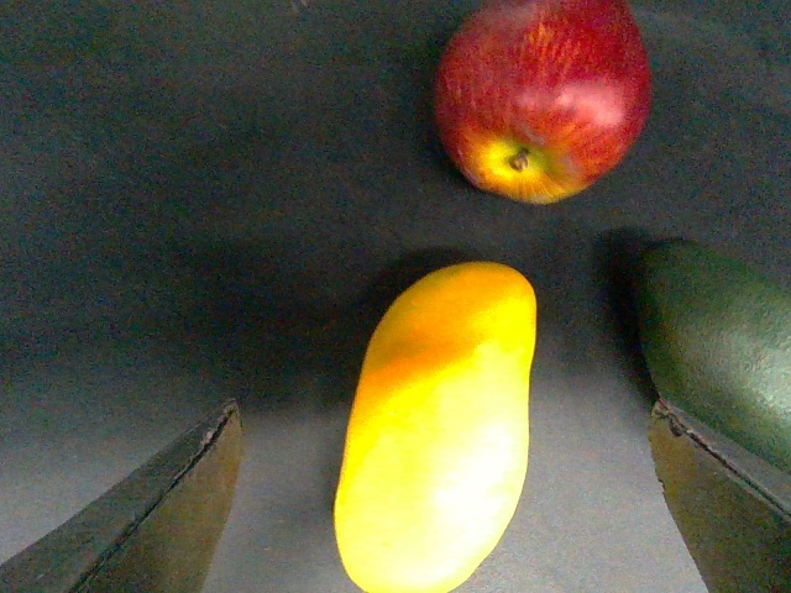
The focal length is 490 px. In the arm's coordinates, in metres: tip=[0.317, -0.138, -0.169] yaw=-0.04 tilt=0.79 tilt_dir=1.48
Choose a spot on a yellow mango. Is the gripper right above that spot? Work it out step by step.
Yellow mango: pixel (439, 426)
Where the gripper would land: (415, 419)
Offset right in the image ~ 0.007 m
Offset up in the image ~ -0.002 m
Image right, in the arm's axes = (cos(yaw), sin(yaw)) = (cos(-0.04), sin(-0.04)) = (0.999, -0.040)
Image up, in the arm's axes = (-sin(yaw), cos(yaw)) = (0.040, 0.999)
Move = offset right * image right + offset up * image up = 0.007 * (0.999, -0.040) + (-0.002) * (0.040, 0.999) = (0.007, -0.002) m
Target = tip + move = (0.317, -0.138) + (0.007, -0.002) = (0.324, -0.140) m
Length of the move = sqrt(0.007**2 + (-0.002)**2) = 0.007 m
Lined up (within 0.02 m)? 0.007 < 0.02, so yes
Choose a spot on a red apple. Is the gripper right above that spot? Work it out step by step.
Red apple: pixel (544, 93)
Where the gripper would land: (415, 419)
Offset right in the image ~ 0.036 m
Offset up in the image ~ 0.093 m
Image right, in the arm's axes = (cos(yaw), sin(yaw)) = (cos(-0.04), sin(-0.04)) = (0.999, -0.040)
Image up, in the arm's axes = (-sin(yaw), cos(yaw)) = (0.040, 0.999)
Move = offset right * image right + offset up * image up = 0.036 * (0.999, -0.040) + 0.093 * (0.040, 0.999) = (0.040, 0.091) m
Target = tip + move = (0.317, -0.138) + (0.040, 0.091) = (0.357, -0.047) m
Length of the move = sqrt(0.040**2 + 0.091**2) = 0.099 m
Lined up (within 0.02 m)? 0.099 >= 0.02, so no
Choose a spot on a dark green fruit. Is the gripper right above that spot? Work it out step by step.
Dark green fruit: pixel (717, 340)
Where the gripper would land: (415, 419)
Offset right in the image ~ 0.099 m
Offset up in the image ~ 0.026 m
Image right, in the arm's axes = (cos(yaw), sin(yaw)) = (cos(-0.04), sin(-0.04)) = (0.999, -0.040)
Image up, in the arm's axes = (-sin(yaw), cos(yaw)) = (0.040, 0.999)
Move = offset right * image right + offset up * image up = 0.099 * (0.999, -0.040) + 0.026 * (0.040, 0.999) = (0.100, 0.022) m
Target = tip + move = (0.317, -0.138) + (0.100, 0.022) = (0.417, -0.116) m
Length of the move = sqrt(0.100**2 + 0.022**2) = 0.102 m
Lined up (within 0.02 m)? 0.102 >= 0.02, so no
